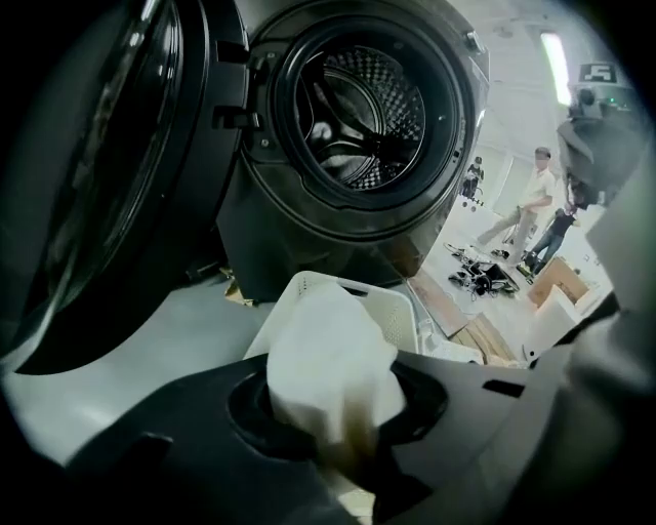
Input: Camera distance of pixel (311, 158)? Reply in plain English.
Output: In this image, the depth of pixel (311, 158) is roughly 21.6 cm.
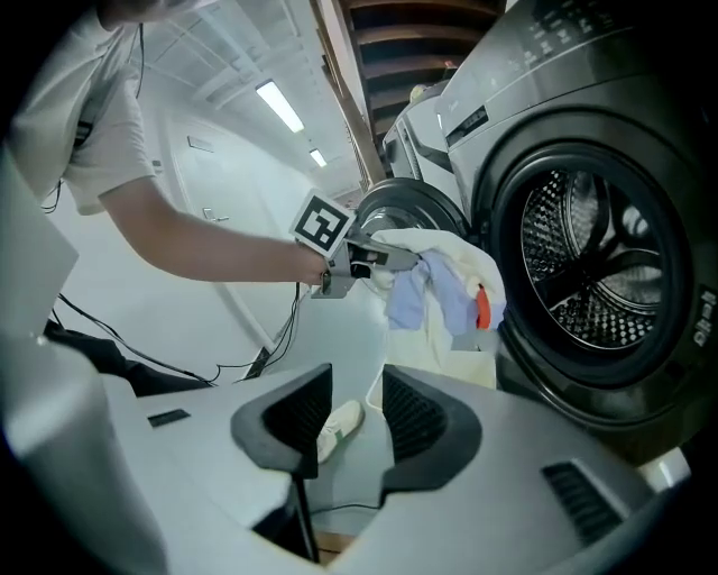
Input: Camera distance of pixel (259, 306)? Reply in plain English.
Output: In this image, the depth of pixel (259, 306) is roughly 122.1 cm.
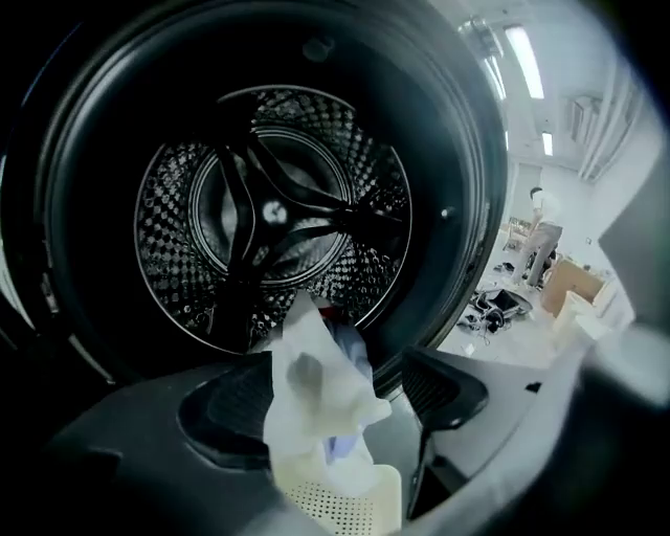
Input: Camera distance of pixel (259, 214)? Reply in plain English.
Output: In this image, the depth of pixel (259, 214) is roughly 40.4 cm.
